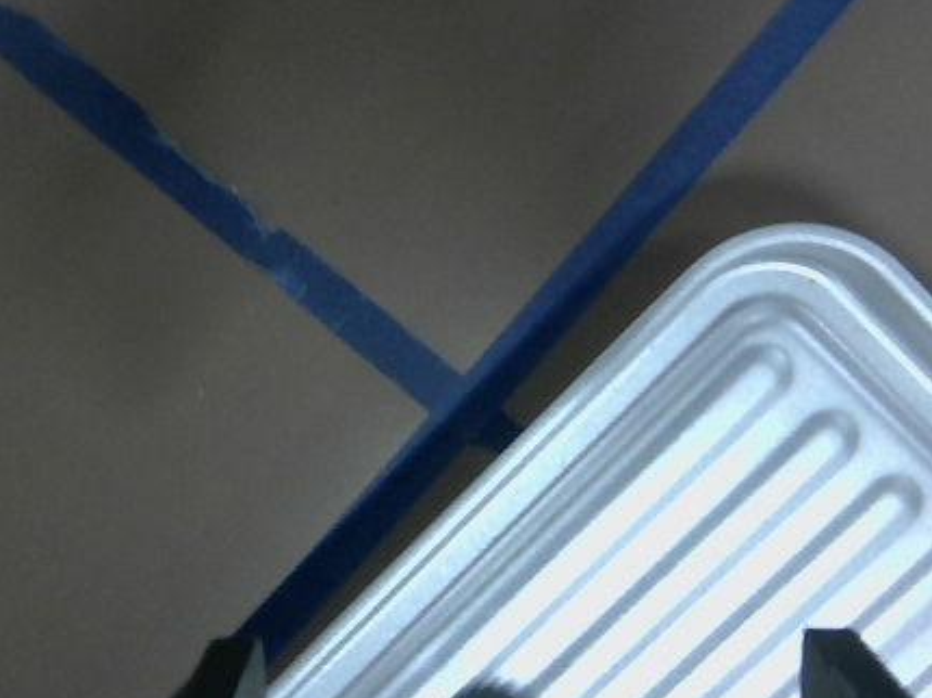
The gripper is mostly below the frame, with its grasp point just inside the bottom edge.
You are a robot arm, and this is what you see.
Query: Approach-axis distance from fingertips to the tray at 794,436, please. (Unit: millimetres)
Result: The tray at 794,436: 46 mm.
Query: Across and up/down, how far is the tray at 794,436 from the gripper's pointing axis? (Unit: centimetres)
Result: It's 5.7 cm to the right and 2.8 cm up in the gripper's frame.
